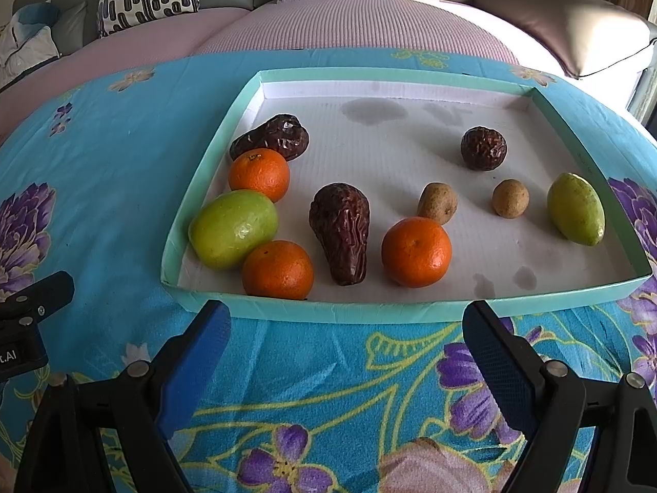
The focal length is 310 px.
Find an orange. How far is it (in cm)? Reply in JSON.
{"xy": [415, 253], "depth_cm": 14.6}
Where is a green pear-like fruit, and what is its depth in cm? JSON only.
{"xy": [575, 206], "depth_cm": 16.2}
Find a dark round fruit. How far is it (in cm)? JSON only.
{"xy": [484, 148], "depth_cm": 20.2}
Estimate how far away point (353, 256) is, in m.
0.156
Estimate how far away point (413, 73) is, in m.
0.277
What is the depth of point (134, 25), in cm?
67.0
